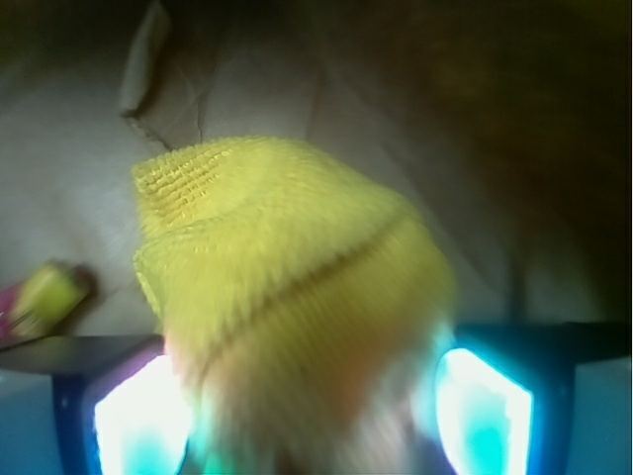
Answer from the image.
Q: Is the point at 387,87 nearer than 4.1 centimeters to the camera or not? Answer yes or no.
A: no
Q: Could you estimate how far the point at 30,64 is from the camera, in centimetres?
A: 8.5
Q: the depth at the point at 460,68, in centimetres?
A: 8.6
Q: the depth at the point at 17,314, in centimetres?
A: 7.0
Q: I'm wondering how far the point at 518,216 is from the point at 17,314. (Unit: centimetres)
A: 12.8
Q: depth of the point at 518,216
(Unit: centimetres)
A: 8.5
Q: How far does the camera sit from the point at 460,218, in centimetres?
A: 8.6
